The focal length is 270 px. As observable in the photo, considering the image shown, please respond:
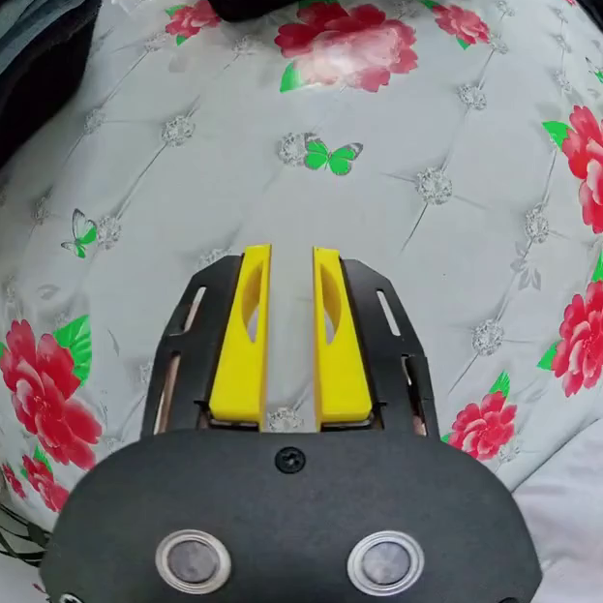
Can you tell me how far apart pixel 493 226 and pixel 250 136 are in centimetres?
26.1

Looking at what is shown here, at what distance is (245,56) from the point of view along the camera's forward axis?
220 millimetres

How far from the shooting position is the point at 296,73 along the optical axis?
22.1 cm

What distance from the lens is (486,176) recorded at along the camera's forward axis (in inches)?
8.78

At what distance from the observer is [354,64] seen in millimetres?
217

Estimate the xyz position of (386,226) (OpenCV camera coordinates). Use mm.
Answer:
(77, -66, 232)

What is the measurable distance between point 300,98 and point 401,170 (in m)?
0.126

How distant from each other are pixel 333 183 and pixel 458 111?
170 mm

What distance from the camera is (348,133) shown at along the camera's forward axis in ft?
0.740

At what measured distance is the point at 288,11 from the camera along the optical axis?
0.688ft

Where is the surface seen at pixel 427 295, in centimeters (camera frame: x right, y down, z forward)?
(11.5, -0.2, 23.6)

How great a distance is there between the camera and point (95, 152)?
23.5 cm

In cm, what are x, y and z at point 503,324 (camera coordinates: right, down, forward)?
(20.5, 3.3, 23.6)

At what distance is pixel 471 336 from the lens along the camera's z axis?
0.238 meters

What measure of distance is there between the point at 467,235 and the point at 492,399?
176 mm

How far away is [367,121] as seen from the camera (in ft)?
0.733

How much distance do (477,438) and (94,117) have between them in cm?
59.5

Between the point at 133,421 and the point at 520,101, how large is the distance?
59.2cm
